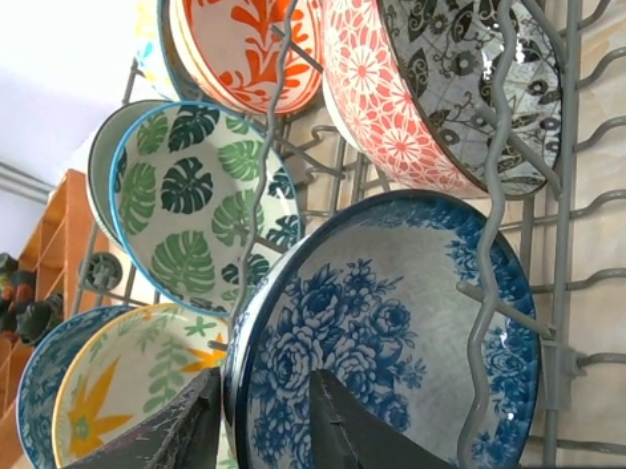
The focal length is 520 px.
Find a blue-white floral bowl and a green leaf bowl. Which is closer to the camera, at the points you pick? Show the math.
Blue-white floral bowl: at (47, 367), depth ≈ 29.7 cm
Green leaf bowl: at (182, 182), depth ≈ 33.1 cm
Compare the depths: 29.7 < 33.1
Answer: blue-white floral bowl
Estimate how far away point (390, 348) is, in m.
0.175
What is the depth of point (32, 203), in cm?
94.0
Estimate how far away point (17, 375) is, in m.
0.624
